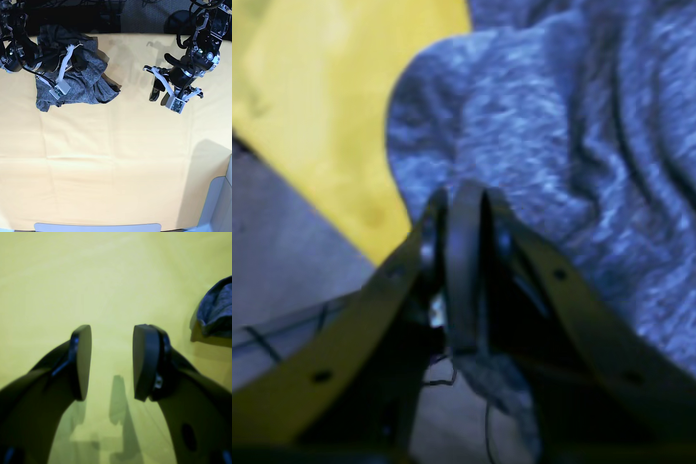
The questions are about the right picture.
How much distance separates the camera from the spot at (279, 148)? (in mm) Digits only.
244
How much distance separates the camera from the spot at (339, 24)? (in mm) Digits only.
215
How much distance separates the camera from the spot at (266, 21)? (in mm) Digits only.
241
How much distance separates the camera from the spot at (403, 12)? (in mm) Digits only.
197
